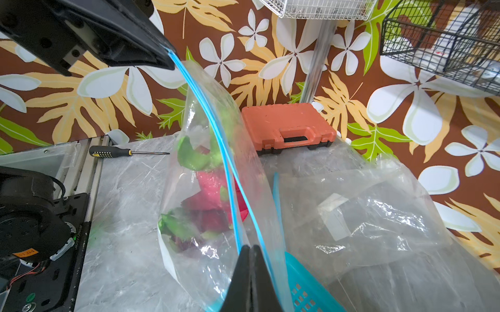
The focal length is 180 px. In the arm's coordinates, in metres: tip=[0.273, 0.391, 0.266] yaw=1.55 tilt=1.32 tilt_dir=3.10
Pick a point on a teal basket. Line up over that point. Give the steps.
Teal basket: pixel (313, 299)
Spot straight below the gripper: below the picture
Offset right in the picture ≈ 0.091 m
Offset up in the picture ≈ 0.016 m
Picture right, in the arm's axes = (cos(yaw), sin(yaw)) = (cos(1.55), sin(1.55)) = (0.021, 1.000)
Picture up, in the arm's axes = (-sin(yaw), cos(yaw)) = (-1.000, 0.021)
Move = offset right * picture right + offset up * picture up = 0.091 * (0.021, 1.000) + 0.016 * (-1.000, 0.021) = (-0.014, 0.091) m
Target = tip + move = (0.273, 0.391) + (-0.014, 0.091) = (0.259, 0.482) m
Length of the move = sqrt((-0.014)^2 + 0.091^2) = 0.092 m
Lined up before moving (within 0.02 m)? 0.092 >= 0.02, so no
